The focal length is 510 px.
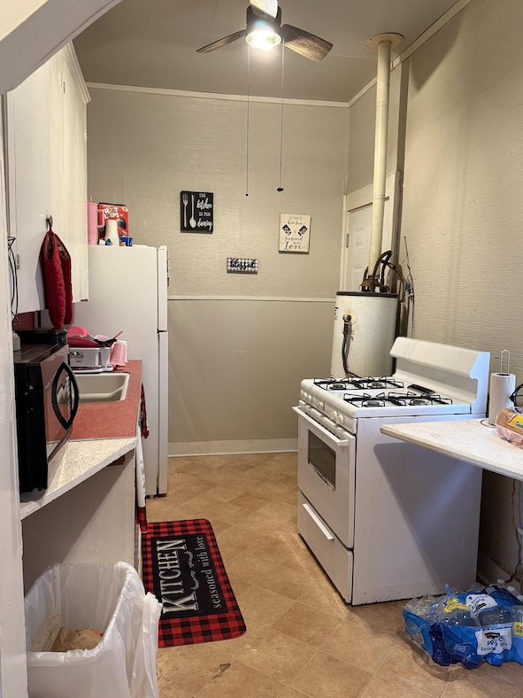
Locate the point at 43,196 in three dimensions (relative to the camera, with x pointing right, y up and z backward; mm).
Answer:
(-747, 524, -1739)

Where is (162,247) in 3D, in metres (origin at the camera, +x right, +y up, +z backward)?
(-0.63, 0.64, -3.22)

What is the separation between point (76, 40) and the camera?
3063 mm

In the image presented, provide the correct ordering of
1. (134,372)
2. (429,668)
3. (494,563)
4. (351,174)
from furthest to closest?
(351,174)
(134,372)
(494,563)
(429,668)

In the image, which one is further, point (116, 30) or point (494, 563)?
point (116, 30)

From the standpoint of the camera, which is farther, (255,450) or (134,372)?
(255,450)

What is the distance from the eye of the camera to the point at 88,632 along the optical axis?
1.36 meters

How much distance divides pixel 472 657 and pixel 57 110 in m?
2.58

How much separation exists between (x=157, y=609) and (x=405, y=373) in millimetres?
1850

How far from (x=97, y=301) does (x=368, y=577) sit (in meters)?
2.18

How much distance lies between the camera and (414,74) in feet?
9.80

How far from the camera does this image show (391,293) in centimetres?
302

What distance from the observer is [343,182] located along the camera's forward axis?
13.5 ft

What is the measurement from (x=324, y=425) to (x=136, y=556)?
983mm

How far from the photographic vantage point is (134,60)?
329 cm

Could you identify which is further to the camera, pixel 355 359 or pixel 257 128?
pixel 257 128

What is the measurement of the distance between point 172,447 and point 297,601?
6.78 ft

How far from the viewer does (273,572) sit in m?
2.44

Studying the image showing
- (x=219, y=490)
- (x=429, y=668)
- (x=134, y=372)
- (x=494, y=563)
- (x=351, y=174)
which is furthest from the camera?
(x=351, y=174)

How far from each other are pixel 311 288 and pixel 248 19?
2059mm

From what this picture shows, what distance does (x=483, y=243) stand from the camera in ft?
7.88

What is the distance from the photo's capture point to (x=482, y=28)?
7.84 ft

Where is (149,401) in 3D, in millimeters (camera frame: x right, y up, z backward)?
(-718, -338, -3268)
